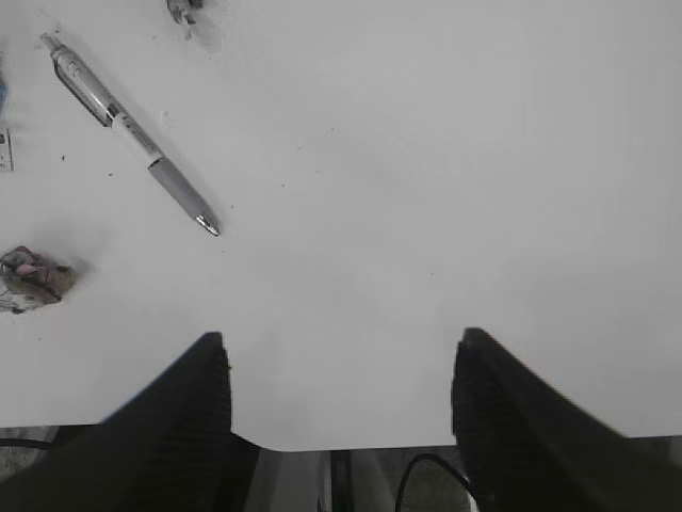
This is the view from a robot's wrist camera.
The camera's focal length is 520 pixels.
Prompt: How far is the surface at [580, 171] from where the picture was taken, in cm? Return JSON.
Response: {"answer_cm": 31.5}

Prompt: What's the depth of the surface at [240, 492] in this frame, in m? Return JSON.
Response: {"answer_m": 0.667}

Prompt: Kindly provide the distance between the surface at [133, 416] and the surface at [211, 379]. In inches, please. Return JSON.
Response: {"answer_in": 0.8}

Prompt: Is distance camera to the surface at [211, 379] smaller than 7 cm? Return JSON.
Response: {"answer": false}

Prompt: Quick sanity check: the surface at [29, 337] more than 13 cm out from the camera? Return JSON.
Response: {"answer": true}

